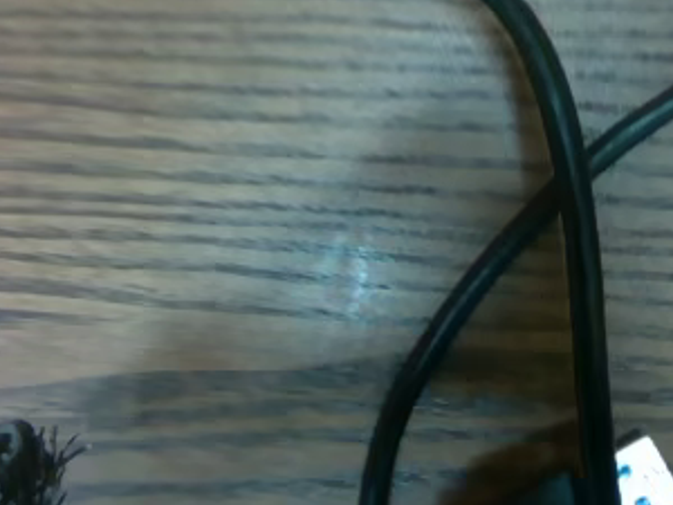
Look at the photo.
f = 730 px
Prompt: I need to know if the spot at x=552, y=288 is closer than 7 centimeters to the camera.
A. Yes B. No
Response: B. No

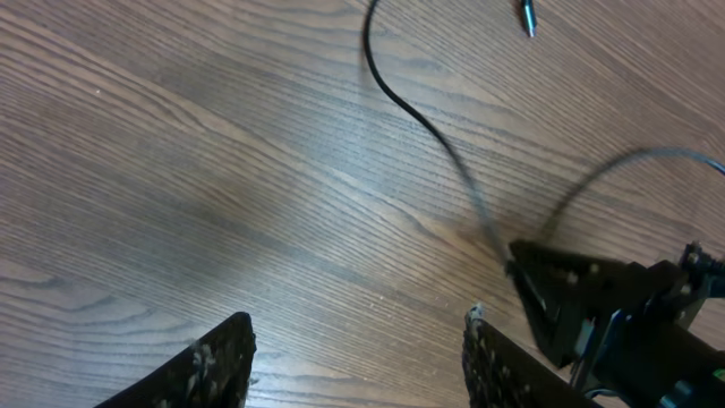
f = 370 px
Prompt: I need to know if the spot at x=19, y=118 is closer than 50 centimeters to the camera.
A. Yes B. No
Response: A. Yes

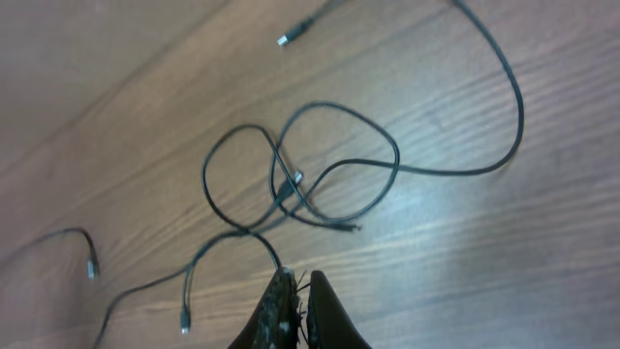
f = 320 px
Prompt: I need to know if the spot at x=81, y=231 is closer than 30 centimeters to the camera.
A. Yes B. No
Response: B. No

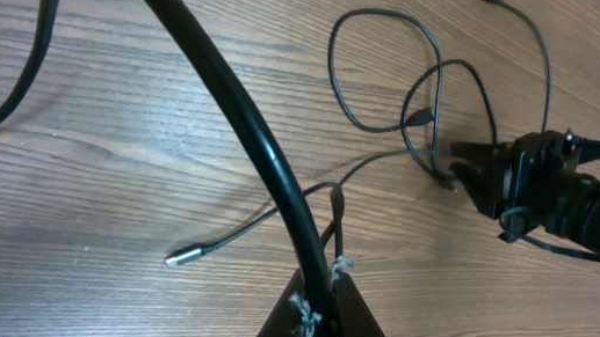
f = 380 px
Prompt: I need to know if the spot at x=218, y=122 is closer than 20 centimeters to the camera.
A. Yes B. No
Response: B. No

